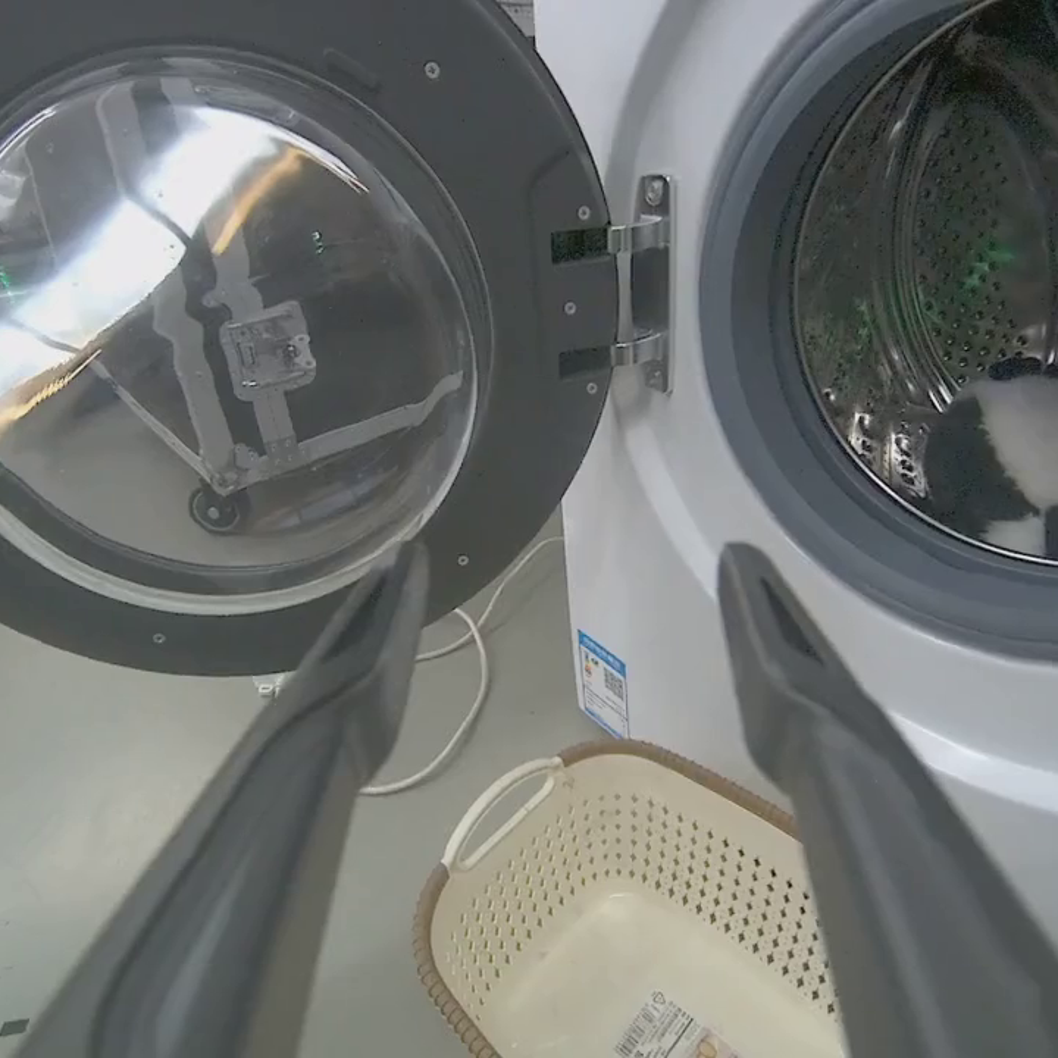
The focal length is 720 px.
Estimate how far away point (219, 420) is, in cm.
38.6
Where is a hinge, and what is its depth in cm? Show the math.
Pixel: (639, 240)
Edge pixels: (638, 366), (640, 179)
Apparent span = √((640 - 638)² + (366 - 179)²) = 187 px
Physical span ≈ 11.8 cm
Distance = focal length × physical span / apparent span = 720 × 11.8 / 187 = 45.4 cm
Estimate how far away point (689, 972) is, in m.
0.556
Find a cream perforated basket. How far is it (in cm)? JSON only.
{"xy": [613, 916], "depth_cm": 60.1}
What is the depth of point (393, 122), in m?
0.378
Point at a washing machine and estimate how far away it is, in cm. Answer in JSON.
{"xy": [268, 284], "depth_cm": 36.2}
